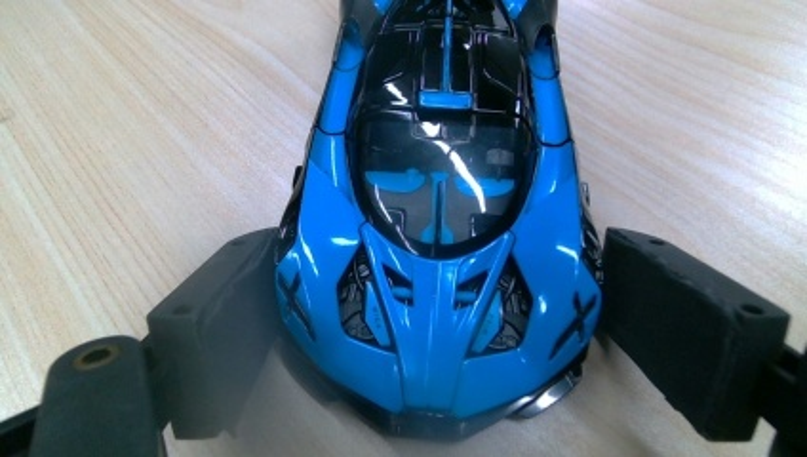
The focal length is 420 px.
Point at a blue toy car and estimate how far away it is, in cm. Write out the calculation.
Location: (438, 252)
Edges: (284, 218), (589, 218)
Span in the image = 589 - 284 = 305 px
True span ≈ 5.9 cm
Depth = focal length · true span / span in the image = 420 · 5.9 / 305 = 8.1 cm
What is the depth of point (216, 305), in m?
0.063
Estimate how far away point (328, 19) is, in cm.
16.0
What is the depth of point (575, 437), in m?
0.090
